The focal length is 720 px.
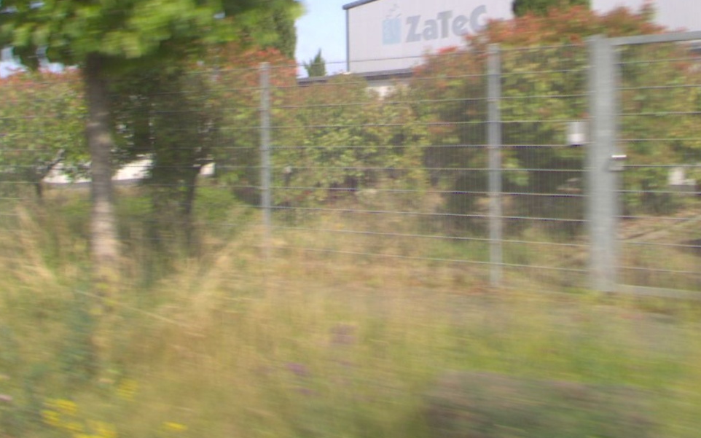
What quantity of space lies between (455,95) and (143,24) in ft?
15.4

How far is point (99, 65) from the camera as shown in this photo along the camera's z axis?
14.8 feet

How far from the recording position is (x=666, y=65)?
25.5 feet

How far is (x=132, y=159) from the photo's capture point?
8.84m

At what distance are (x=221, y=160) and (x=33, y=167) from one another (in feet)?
10.3

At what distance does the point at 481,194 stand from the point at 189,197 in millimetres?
4015

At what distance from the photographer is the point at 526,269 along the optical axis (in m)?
6.93

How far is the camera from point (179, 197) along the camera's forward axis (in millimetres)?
8424

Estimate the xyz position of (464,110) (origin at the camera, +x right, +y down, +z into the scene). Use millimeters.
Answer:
(1252, -1151, 7772)

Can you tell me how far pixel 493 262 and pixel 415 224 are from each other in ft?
3.99

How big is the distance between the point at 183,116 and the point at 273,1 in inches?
130

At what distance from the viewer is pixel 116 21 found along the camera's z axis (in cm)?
373

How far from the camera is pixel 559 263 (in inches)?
287

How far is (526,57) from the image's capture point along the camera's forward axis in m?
7.08

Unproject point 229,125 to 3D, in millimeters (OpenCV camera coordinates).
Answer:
(-1342, -995, 7877)

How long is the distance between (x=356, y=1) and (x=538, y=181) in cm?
2905

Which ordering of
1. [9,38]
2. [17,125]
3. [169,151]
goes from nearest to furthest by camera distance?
[9,38] → [169,151] → [17,125]

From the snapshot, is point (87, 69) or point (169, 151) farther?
point (169, 151)

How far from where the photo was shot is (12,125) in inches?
393

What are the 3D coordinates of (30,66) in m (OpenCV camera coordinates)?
(-2.26, -1.04, 5.04)

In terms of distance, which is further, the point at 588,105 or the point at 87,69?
the point at 588,105

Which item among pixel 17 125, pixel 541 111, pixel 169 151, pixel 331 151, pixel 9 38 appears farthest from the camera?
pixel 331 151
